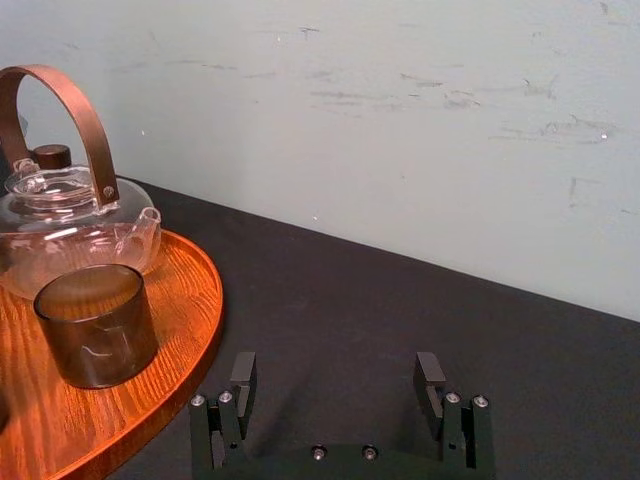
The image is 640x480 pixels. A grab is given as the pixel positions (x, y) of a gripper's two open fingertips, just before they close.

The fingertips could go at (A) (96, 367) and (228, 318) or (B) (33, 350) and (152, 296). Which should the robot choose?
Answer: B

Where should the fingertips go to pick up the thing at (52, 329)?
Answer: [[27, 347], [164, 304]]

